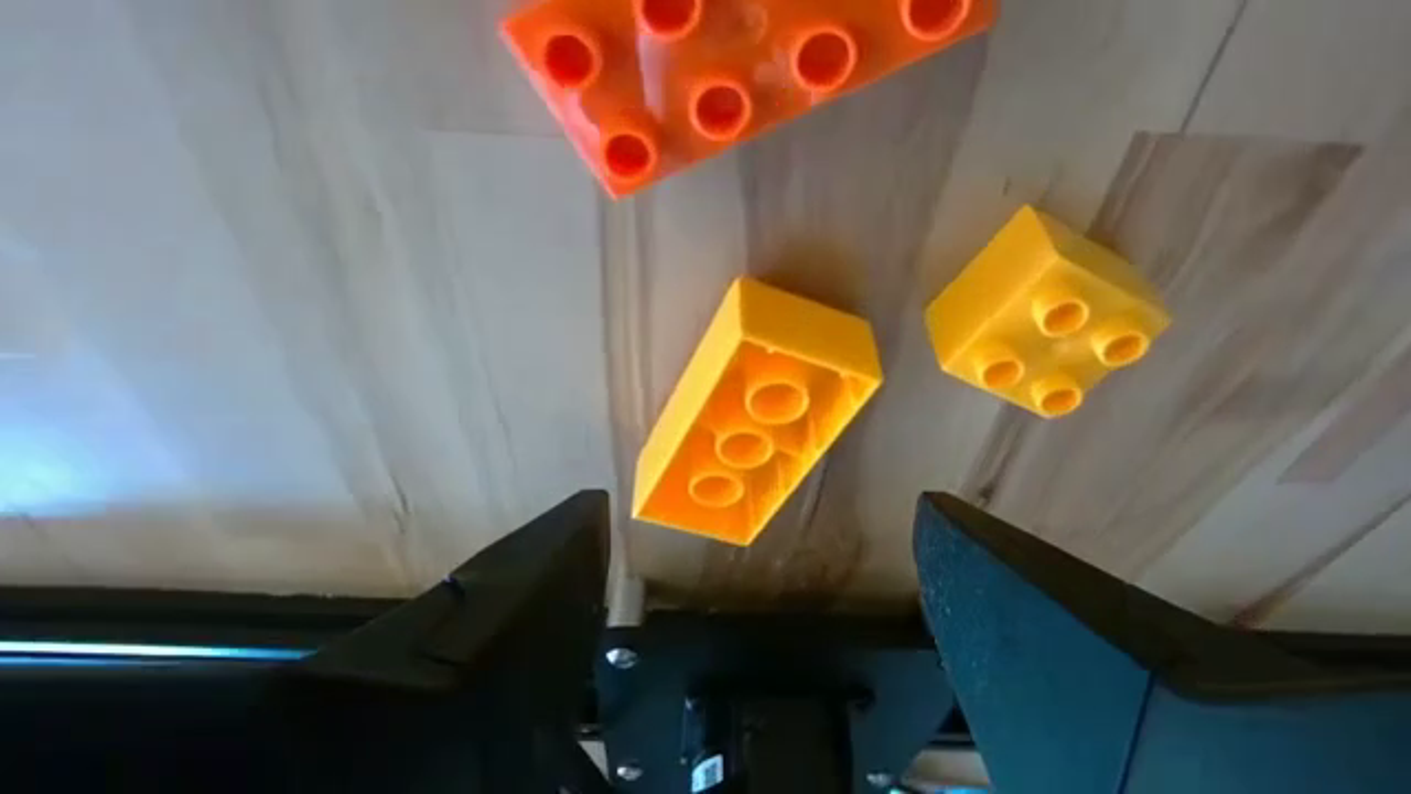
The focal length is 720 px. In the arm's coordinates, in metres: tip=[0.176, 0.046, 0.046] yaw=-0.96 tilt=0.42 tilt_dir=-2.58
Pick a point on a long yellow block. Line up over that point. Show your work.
Long yellow block: pixel (750, 413)
Going straight down, the gripper lands at: (767, 359)
Offset right in the image ≈ -0.003 m
Offset up in the image ≈ -0.014 m
Image right, in the arm's axes = (cos(yaw), sin(yaw)) = (cos(-0.96), sin(-0.96)) = (0.574, -0.819)
Image up, in the arm's axes = (-sin(yaw), cos(yaw)) = (0.819, 0.574)
Move = offset right × image right + offset up × image up = -0.003 × (0.574, -0.819) + (-0.014) × (0.819, 0.574) = (-0.013, -0.006) m
Target = tip + move = (0.176, 0.046) + (-0.013, -0.006) = (0.163, 0.040) m
Length of the move = √((-0.013)² + (-0.006)²) = 0.014 m
Lined up already (within 0.02 m)? 0.014 < 0.02, so yes
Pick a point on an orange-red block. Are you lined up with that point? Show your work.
Orange-red block: pixel (739, 65)
Going straight down, the gripper lands at: (767, 359)
Offset right in the image ≈ -0.007 m
Offset up in the image ≈ 0.054 m
Image right, in the arm's axes = (cos(yaw), sin(yaw)) = (cos(-0.96), sin(-0.96)) = (0.574, -0.819)
Image up, in the arm's axes = (-sin(yaw), cos(yaw)) = (0.819, 0.574)
Move = offset right × image right + offset up × image up = -0.007 × (0.574, -0.819) + 0.054 × (0.819, 0.574) = (0.040, 0.037) m
Target = tip + move = (0.176, 0.046) + (0.040, 0.037) = (0.216, 0.083) m
Length of the move = √(0.040² + 0.037²) = 0.054 m
Lined up (within 0.02 m)? 0.054 ≥ 0.02, so no
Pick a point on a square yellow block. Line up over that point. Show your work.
Square yellow block: pixel (1048, 314)
Going straight down, the gripper lands at: (767, 359)
Offset right in the image ≈ 0.051 m
Offset up in the image ≈ 0.010 m
Image right, in the arm's axes = (cos(yaw), sin(yaw)) = (cos(-0.96), sin(-0.96)) = (0.574, -0.819)
Image up, in the arm's axes = (-sin(yaw), cos(yaw)) = (0.819, 0.574)
Move = offset right × image right + offset up × image up = 0.051 × (0.574, -0.819) + 0.010 × (0.819, 0.574) = (0.037, -0.036) m
Target = tip + move = (0.176, 0.046) + (0.037, -0.036) = (0.213, 0.010) m
Length of the move = √(0.037² + (-0.036)²) = 0.052 m
Lined up already (within 0.02 m)? 0.052 ≥ 0.02, so no
